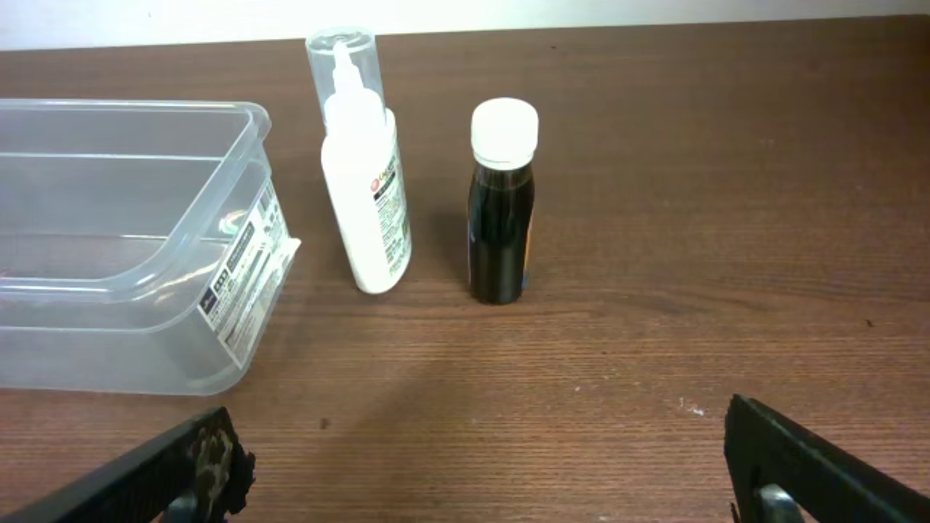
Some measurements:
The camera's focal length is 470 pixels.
Input: If the white bottle at (359, 154) is going to bump into the white cap at (504, 118) by moving sideways, it has to move which way in the picture, right or left?
Output: right
Input: Passing an item from the spot of the white cap at (504, 118) to the spot of the white bottle at (359, 154), which image direction does it move: right or left?
Output: left
